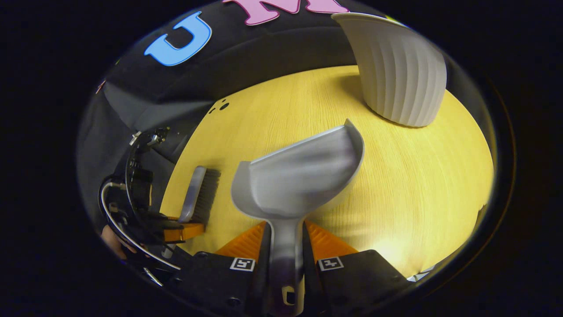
The surface at (235, 111) is how far from the surface at (326, 127)? A rough figure will do.
roughly 33 centimetres
Say the depth of the surface at (398, 204). A rough figure will do.
roughly 13 centimetres
Give the depth of the surface at (357, 194) relative to the camera. A rough figure will do.
roughly 17 centimetres
Could you tell me how far apart the surface at (231, 89) and the surface at (357, 194) really are? A rough figure will do.
roughly 62 centimetres
